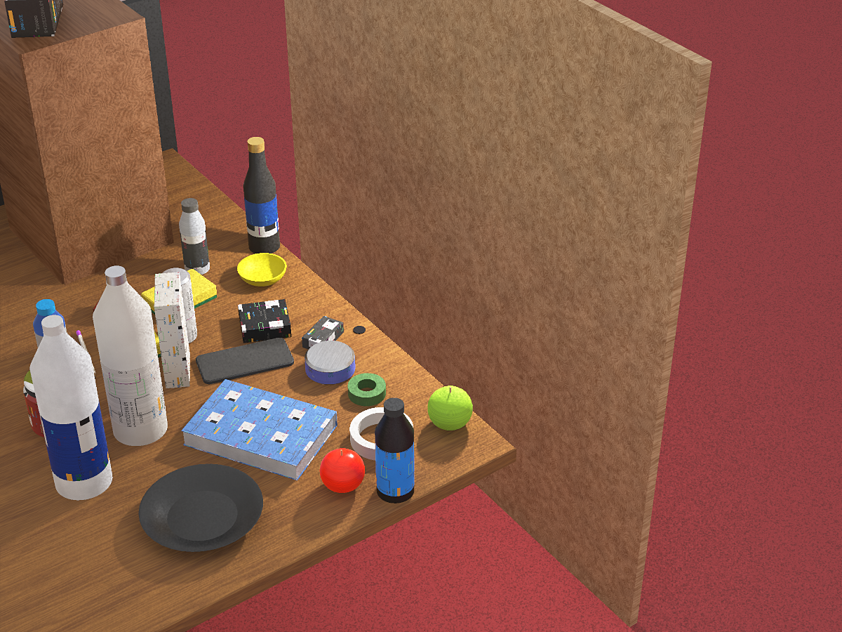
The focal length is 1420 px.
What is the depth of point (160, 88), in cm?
293.3
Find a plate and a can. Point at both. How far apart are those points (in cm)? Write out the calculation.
Plate: at (201, 508), depth ≈ 216.0 cm
Can: at (330, 362), depth ≈ 239.0 cm
Difference in the image plane ≈ 28.0 cm
Depth difference = 239.0 - 216.0 = 23.0 cm
Distance = √(difference in the image plane² + depth difference²) = √(28.0² + 23.0²) = 36.2 cm
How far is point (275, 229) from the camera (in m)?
2.69
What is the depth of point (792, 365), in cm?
343.2
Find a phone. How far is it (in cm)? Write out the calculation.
Location: (244, 360)
Edges: (199, 370), (289, 350)
Apparent size = √((289 - 199)² + (370 - 350)²) = 92 px
Physical size ≈ 15.7 cm
Distance from the camera = focal length · physical size / apparent size = 1420 · 15.7 / 92 = 242.3 cm
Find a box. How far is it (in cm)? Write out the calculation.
Location: (264, 321)
Edges: (240, 323), (288, 317)
Apparent size = √((288 - 240)² + (323 - 317)²) = 48 px
Physical size ≈ 8.4 cm
Distance from the camera = focal length · physical size / apparent size = 1420 · 8.4 / 48 = 248.5 cm
